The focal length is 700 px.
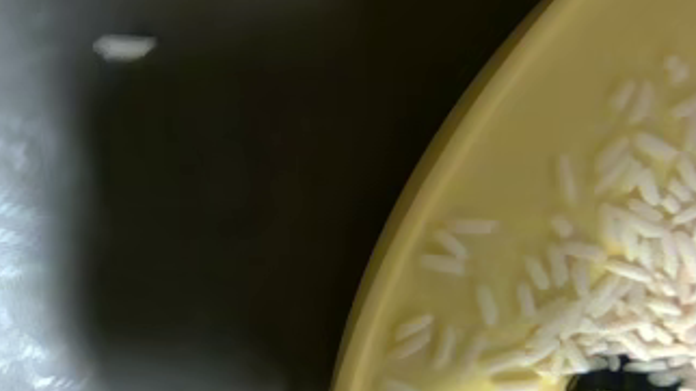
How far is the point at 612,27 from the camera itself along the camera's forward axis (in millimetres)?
95

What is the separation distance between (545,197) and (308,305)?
0.119 ft

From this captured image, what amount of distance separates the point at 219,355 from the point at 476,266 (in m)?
0.038

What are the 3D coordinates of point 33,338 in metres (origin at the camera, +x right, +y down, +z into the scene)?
(-0.042, 0.019, 0.090)

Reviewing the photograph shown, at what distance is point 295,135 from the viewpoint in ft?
0.288

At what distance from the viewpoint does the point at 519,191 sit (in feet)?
0.324

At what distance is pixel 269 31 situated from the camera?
8.3 cm

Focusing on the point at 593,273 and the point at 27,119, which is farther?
the point at 593,273

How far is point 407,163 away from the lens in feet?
0.306

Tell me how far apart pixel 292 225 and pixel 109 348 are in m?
0.030

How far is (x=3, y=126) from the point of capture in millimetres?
80

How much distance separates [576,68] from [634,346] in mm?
43

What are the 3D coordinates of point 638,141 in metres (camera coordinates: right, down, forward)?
(0.040, -0.007, 0.099)

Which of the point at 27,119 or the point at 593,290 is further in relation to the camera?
the point at 593,290

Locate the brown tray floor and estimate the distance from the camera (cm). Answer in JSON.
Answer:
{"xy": [124, 50], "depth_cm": 8.0}

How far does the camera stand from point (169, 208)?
88mm

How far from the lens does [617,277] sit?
0.339 ft
